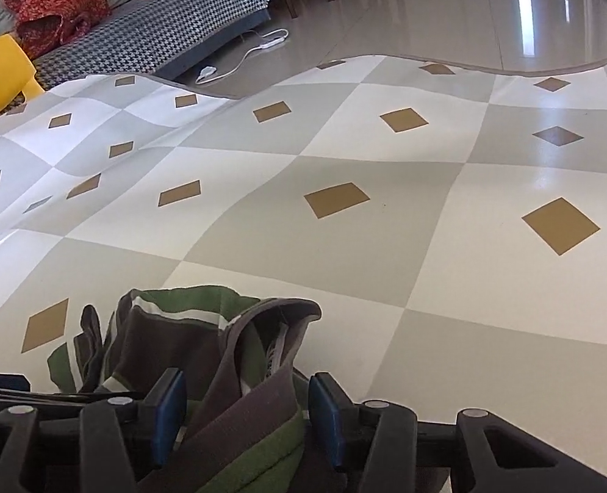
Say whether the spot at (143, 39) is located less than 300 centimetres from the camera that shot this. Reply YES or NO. YES
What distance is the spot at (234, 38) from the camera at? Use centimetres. 199
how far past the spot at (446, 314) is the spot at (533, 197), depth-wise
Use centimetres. 6
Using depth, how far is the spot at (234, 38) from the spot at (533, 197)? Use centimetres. 200
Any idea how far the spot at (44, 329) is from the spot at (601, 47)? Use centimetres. 190
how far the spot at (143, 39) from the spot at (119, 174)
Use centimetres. 108
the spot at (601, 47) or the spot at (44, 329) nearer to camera spot at (44, 329)
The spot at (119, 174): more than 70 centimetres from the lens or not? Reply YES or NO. NO
